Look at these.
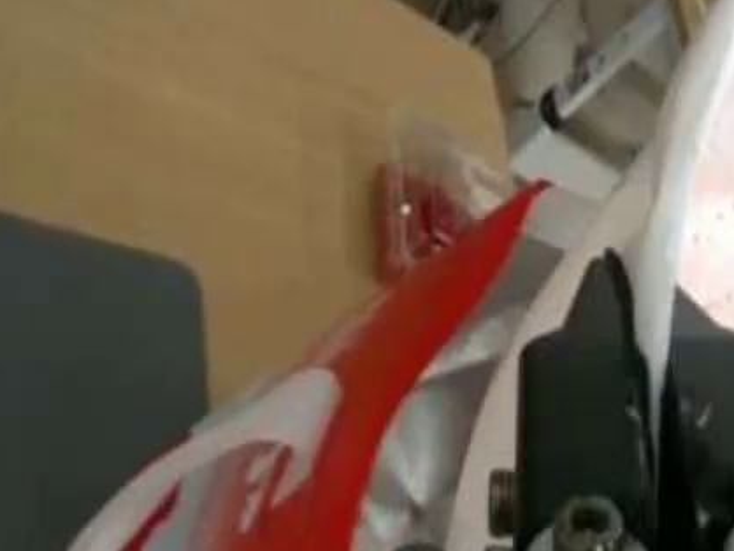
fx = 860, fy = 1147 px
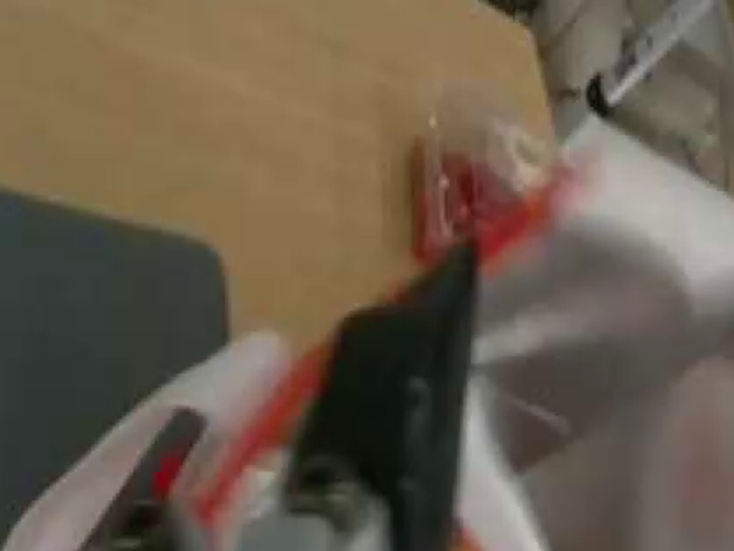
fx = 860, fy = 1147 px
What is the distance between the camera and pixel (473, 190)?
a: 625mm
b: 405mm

a

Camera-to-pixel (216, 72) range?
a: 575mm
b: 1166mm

a

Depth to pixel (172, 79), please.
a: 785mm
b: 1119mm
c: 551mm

c

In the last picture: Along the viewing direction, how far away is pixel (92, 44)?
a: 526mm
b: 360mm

a

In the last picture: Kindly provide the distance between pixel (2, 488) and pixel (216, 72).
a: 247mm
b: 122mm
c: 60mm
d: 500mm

a

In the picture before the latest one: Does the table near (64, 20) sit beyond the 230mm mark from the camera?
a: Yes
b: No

a

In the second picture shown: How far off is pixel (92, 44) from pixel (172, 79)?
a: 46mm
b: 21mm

a

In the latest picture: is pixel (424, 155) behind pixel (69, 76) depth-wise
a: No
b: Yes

b

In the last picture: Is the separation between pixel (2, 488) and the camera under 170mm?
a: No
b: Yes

a

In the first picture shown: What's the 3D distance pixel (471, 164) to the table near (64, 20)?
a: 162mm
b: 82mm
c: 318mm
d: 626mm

c

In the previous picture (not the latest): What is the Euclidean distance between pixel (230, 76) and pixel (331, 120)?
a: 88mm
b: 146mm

a

